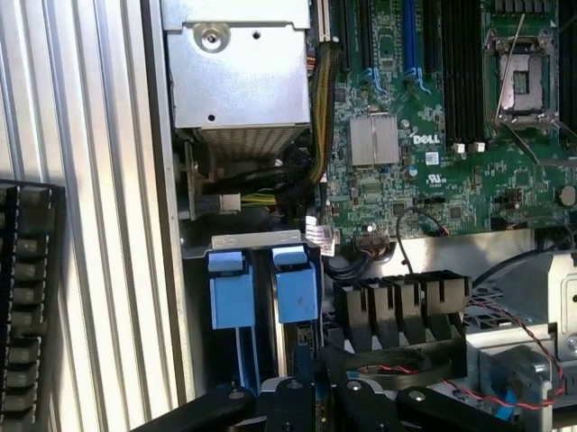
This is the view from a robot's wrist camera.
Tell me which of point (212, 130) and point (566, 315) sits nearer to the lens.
point (212, 130)
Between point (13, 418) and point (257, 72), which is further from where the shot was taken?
point (13, 418)
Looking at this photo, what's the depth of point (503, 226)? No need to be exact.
327 millimeters
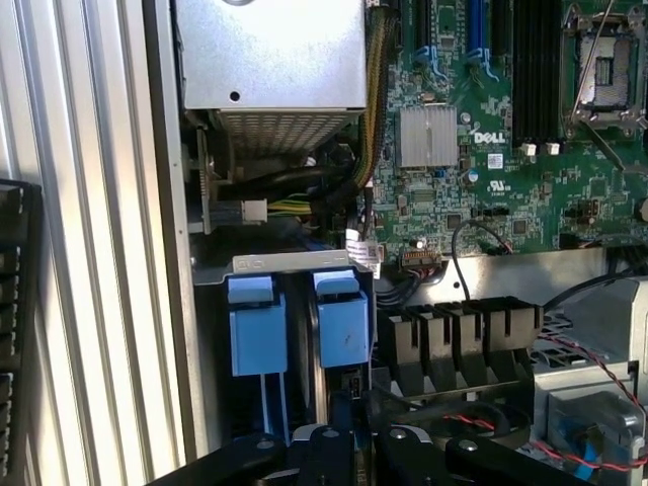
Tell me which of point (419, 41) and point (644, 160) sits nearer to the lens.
point (419, 41)
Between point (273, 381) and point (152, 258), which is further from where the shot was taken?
point (152, 258)
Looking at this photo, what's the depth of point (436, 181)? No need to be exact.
297 millimeters
